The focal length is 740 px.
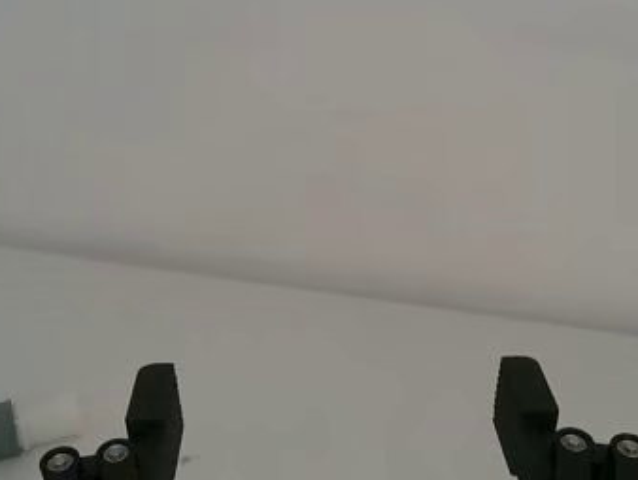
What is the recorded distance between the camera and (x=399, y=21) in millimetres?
409

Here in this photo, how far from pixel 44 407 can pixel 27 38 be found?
235 mm

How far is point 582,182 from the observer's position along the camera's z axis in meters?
0.43

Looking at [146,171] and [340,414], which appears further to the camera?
[146,171]

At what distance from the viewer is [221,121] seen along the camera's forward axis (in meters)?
0.45

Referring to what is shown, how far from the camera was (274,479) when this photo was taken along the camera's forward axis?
0.32 meters

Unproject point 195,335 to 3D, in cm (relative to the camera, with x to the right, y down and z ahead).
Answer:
(-7.0, 5.4, 41.5)

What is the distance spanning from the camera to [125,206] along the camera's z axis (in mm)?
491

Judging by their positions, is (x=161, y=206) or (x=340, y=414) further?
(x=161, y=206)

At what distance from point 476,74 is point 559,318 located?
163 mm

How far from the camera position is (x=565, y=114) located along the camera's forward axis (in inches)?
16.31

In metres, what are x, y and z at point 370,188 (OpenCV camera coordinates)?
(0.031, -0.031, 0.455)

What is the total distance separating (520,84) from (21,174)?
0.32 m

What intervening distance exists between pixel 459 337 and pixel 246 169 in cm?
16.5

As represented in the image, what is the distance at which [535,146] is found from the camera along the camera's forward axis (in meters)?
0.42

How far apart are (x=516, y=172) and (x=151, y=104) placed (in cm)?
22.1

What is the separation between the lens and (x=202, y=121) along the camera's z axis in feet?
1.50

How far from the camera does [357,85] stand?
429mm

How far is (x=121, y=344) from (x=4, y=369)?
61 mm

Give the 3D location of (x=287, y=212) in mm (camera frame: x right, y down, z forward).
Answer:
(-20, -17, 472)
